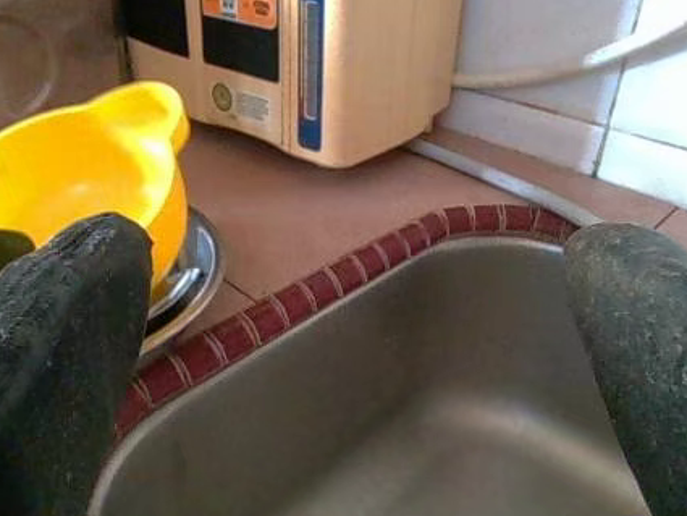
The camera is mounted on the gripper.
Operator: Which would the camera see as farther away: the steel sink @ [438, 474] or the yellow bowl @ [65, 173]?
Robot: The farther one is the steel sink.
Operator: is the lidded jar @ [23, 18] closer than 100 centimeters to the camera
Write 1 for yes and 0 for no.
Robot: 1
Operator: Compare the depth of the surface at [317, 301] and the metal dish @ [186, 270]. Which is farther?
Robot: The surface at [317, 301] is further away.
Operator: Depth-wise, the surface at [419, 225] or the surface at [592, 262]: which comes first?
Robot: The surface at [592, 262] is closer to the camera.
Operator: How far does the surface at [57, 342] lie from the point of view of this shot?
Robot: 6.6 centimeters.
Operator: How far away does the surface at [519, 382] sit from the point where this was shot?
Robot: 41.9 centimeters from the camera.
